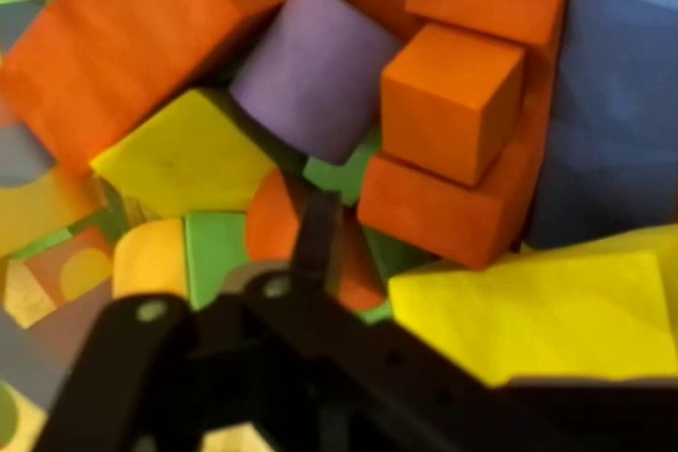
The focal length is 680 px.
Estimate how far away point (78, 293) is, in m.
0.206
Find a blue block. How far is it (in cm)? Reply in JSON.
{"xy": [633, 115], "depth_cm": 15.9}
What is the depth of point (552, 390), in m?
0.093
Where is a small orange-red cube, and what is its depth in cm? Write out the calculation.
Pixel: (452, 104)
Edges: (429, 170), (467, 31)
Apparent span = √((467 − 429)² + (170 − 31)²) = 144 px
Real span ≈ 3.5 cm
Distance = focal length × real span / apparent span = 680 × 3.5 / 144 = 16.5 cm
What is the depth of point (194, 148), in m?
0.194
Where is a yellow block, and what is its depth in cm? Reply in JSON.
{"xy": [535, 310], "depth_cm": 15.9}
